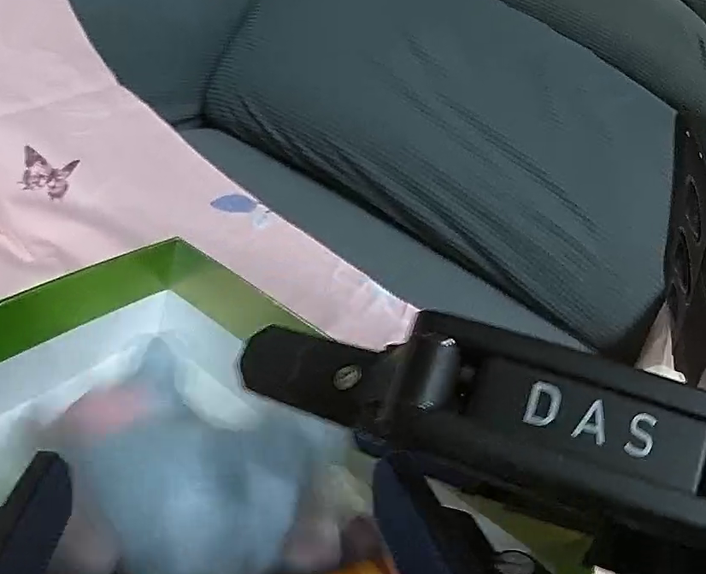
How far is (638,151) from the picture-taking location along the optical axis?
0.577 meters

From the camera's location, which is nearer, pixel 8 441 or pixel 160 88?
pixel 8 441

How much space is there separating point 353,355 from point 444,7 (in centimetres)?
66.3

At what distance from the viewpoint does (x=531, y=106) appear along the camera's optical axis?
59.5 centimetres

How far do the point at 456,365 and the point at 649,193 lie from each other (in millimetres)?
607

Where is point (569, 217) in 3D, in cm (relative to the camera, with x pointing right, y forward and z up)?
(25.2, 56.8, 8.0)

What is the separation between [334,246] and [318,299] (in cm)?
12.7

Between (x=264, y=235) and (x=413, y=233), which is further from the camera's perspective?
(x=413, y=233)

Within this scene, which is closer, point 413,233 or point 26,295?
point 26,295

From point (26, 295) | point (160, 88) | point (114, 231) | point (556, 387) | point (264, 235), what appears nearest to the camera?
point (556, 387)

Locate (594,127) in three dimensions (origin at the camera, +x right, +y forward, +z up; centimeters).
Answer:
(30.8, 58.7, 19.4)

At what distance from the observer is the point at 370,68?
621 millimetres

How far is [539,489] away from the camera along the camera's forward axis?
73 millimetres

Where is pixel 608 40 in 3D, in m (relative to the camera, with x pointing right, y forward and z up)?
(0.393, 0.647, 0.352)

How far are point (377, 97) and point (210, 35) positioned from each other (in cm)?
28.2

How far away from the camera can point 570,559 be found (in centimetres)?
21.7

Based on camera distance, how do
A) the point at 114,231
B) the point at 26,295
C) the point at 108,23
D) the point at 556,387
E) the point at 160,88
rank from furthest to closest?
the point at 160,88
the point at 108,23
the point at 114,231
the point at 26,295
the point at 556,387

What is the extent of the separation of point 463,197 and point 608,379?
53.2cm

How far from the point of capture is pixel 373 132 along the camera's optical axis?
60.9 centimetres

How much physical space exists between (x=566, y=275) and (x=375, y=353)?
516 mm

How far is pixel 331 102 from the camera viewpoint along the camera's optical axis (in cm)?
62.4

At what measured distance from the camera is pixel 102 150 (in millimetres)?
432

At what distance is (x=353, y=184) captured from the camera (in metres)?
0.632
